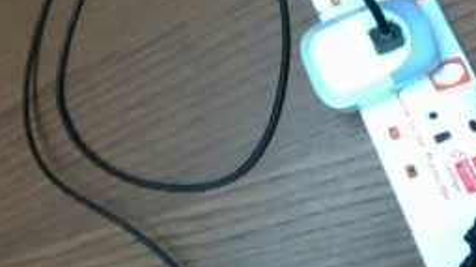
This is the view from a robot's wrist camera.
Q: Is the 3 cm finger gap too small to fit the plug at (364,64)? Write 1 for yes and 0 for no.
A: 1
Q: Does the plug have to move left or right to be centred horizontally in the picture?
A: left
